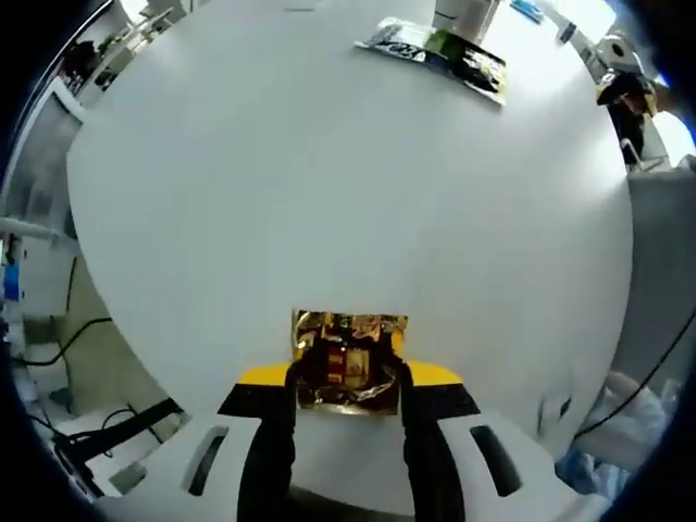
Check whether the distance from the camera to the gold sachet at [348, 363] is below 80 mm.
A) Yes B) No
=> B) No
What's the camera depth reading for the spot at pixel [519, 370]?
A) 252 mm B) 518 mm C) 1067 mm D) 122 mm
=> D) 122 mm
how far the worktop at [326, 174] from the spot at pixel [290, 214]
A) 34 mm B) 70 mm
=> A) 34 mm
